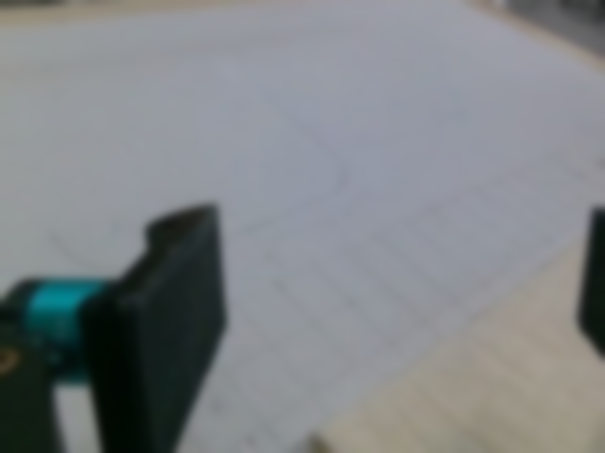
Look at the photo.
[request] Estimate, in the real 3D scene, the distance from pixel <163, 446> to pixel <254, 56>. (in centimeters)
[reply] 33.9 centimeters
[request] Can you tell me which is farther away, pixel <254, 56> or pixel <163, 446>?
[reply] pixel <254, 56>
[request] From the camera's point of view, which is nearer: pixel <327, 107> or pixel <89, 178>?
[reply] pixel <89, 178>
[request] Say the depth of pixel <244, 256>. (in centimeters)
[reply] 23.5 centimeters
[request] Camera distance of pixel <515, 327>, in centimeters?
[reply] 19.3 centimeters
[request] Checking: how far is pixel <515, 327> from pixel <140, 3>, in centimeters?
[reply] 38.7 centimeters
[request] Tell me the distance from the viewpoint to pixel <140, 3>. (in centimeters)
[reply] 44.3 centimeters
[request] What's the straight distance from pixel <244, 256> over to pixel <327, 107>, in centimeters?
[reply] 14.4 centimeters
